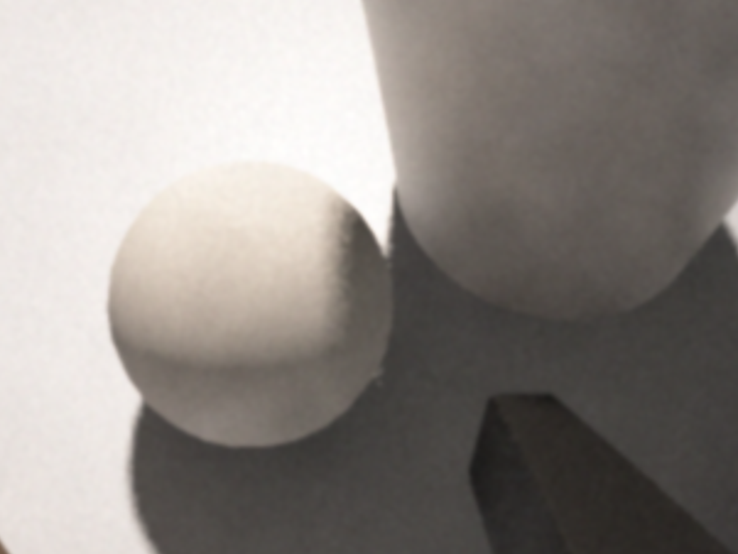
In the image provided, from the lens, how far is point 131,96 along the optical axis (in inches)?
7.48

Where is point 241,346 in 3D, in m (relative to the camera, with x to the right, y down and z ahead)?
(-0.016, 0.009, 0.119)

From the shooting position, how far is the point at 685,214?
0.130m

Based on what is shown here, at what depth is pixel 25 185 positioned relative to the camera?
178 millimetres

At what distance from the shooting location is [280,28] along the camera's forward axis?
0.201m

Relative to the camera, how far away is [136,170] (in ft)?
0.589

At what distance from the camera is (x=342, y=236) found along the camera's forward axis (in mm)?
127

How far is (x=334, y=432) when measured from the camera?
0.152 meters

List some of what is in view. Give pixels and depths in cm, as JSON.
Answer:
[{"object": "ball", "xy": [251, 302], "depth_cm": 11.8}]

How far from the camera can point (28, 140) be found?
18.4cm
